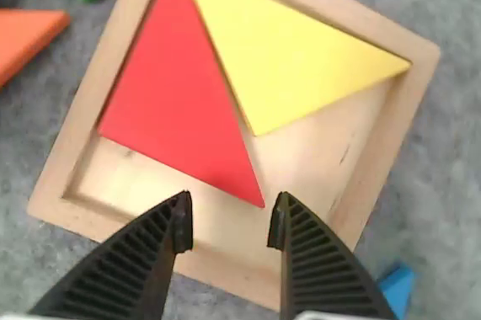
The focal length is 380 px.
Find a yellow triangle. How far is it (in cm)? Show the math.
Position in the image: (280, 50)
Endpoints: (247, 120), (297, 11)
Apparent span = √((297 − 247)² + (120 − 11)²) = 120 px
True span ≈ 4.8 cm
Depth = focal length × true span / apparent span = 380 × 4.8 / 120 = 15.2 cm
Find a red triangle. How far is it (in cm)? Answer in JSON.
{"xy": [178, 93], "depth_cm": 14.8}
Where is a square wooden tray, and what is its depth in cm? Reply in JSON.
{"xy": [60, 181], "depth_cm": 14.4}
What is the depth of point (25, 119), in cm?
14.7
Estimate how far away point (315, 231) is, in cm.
10.4
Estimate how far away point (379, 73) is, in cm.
15.7
